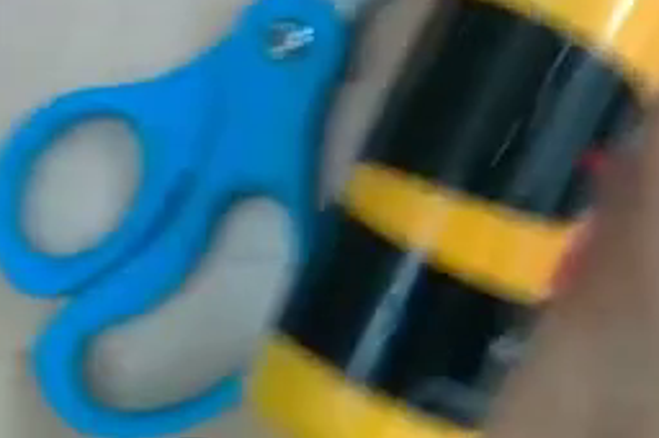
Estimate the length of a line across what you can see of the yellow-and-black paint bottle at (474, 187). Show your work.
Real size: about 3.2 cm
Endpoints: (368, 134), (579, 240)
Size in pixels = sqrt((579 - 368)^2 + (240 - 134)^2) = 236 px
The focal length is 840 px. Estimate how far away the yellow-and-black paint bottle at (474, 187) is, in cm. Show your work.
Distance = focal length * real size / size in pixels = 840 * 3.2 / 236 = 11.4 cm
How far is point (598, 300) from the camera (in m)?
0.137
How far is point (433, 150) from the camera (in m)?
0.106
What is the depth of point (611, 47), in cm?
10.4
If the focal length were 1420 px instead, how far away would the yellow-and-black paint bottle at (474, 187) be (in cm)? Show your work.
Distance = focal length * real size / size in pixels = 1420 * 3.2 / 236 = 19.3 cm
